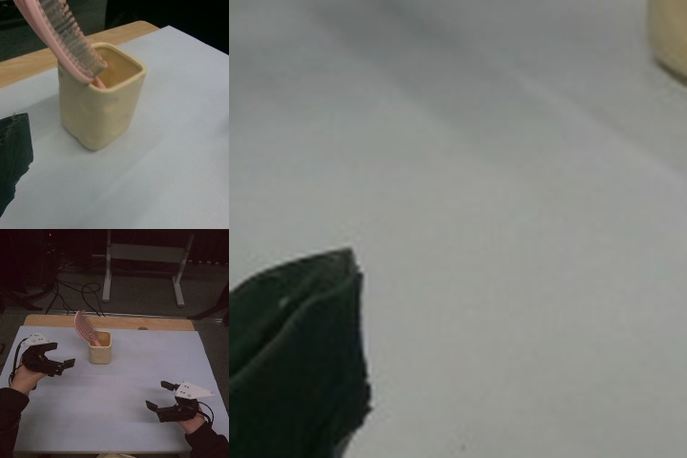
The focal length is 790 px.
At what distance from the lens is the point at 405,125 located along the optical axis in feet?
1.141

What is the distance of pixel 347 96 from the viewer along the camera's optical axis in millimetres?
372

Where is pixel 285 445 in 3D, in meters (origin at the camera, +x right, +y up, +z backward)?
(-0.016, -0.020, -0.078)

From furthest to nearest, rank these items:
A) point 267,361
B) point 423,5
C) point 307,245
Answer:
1. point 423,5
2. point 307,245
3. point 267,361

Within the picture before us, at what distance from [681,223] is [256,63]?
9.14 inches

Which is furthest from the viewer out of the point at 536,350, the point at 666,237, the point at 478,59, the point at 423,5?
the point at 423,5

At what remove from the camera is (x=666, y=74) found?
0.350 metres

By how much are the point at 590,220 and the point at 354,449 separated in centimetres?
11.4

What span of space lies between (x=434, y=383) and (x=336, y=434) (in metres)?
0.152

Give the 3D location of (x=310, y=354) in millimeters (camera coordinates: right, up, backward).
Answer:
(-14, -13, -82)

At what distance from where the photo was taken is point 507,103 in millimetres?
349

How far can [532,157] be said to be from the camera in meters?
0.317

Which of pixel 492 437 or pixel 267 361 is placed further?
pixel 492 437

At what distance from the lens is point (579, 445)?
0.697 feet

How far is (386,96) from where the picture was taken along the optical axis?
0.367 m

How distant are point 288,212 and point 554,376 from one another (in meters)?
0.130

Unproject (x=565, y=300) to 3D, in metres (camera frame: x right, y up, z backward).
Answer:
(0.035, -0.023, -0.254)

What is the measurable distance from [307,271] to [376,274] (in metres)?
0.191

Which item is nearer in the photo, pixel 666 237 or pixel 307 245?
pixel 666 237

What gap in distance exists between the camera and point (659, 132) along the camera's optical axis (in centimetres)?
31.7

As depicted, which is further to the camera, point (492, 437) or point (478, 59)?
point (478, 59)

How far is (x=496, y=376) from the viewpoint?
236 millimetres
